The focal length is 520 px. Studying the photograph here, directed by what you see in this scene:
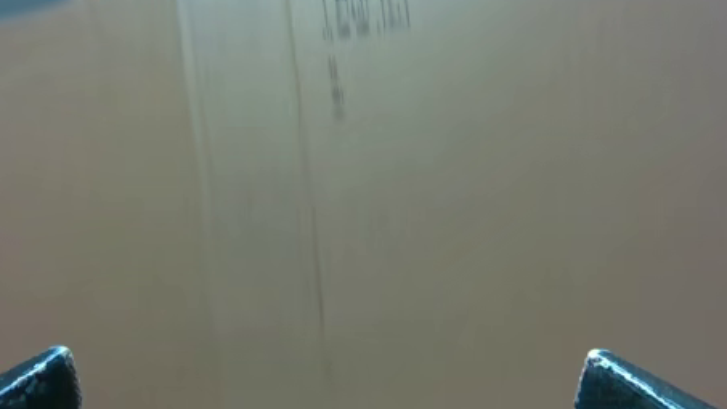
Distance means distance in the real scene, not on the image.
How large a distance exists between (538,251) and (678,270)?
0.471 ft

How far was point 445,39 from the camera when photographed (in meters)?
0.612

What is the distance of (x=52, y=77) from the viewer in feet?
2.362

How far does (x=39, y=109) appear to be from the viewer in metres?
0.728

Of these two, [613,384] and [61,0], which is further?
[61,0]

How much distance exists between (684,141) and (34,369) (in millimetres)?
642

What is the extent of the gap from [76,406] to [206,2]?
665 millimetres

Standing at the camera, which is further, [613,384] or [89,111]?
[89,111]

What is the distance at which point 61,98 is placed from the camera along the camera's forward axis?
2.356ft

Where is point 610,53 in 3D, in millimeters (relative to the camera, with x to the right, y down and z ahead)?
(270, -166, 583)

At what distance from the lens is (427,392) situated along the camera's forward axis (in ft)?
2.124

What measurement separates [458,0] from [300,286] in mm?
396

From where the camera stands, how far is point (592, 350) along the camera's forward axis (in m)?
0.610

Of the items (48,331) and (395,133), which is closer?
(395,133)

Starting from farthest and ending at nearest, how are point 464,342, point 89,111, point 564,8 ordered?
1. point 89,111
2. point 464,342
3. point 564,8

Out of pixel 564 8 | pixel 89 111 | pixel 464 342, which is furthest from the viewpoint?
pixel 89 111

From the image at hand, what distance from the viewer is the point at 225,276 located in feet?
2.240

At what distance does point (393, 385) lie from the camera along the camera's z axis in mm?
654

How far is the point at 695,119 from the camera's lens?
22.59 inches

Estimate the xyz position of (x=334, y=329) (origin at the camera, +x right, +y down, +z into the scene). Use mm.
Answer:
(-37, 157, 662)

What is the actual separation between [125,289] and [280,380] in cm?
25.3

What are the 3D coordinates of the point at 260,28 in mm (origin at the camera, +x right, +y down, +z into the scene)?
(-132, -226, 651)

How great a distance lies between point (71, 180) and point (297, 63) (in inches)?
14.83
